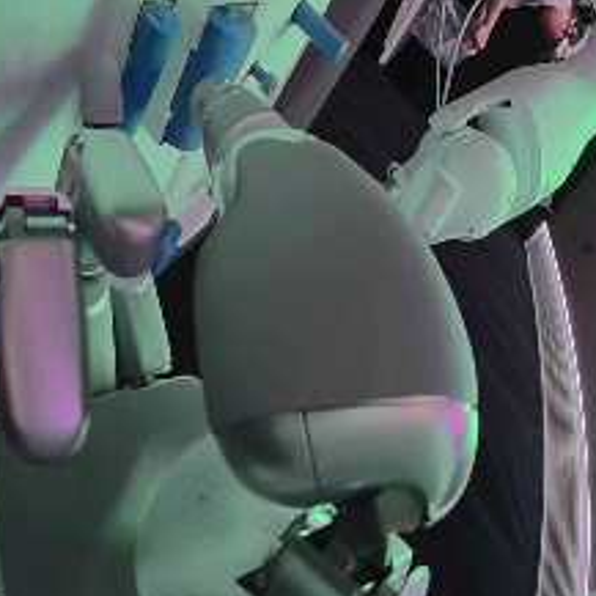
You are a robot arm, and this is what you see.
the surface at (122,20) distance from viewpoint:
0.095m
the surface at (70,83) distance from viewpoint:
0.102m
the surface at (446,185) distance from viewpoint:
0.321m
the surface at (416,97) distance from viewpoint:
2.473m
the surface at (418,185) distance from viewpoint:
0.335m
